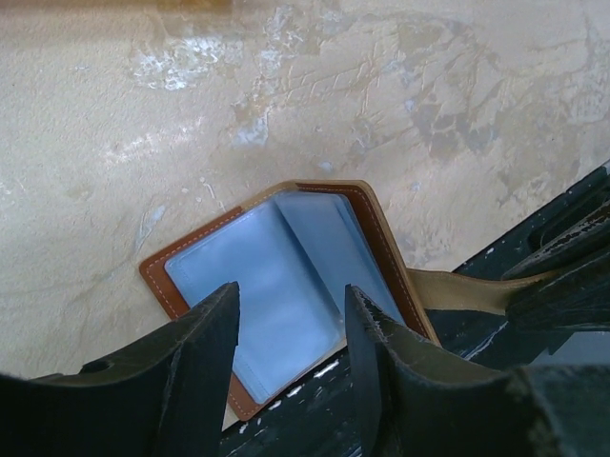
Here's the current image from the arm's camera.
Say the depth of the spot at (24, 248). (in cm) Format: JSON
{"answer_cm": 15.5}

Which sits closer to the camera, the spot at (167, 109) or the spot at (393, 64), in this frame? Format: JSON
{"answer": "spot at (167, 109)"}

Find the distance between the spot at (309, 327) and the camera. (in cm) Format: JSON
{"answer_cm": 21.8}

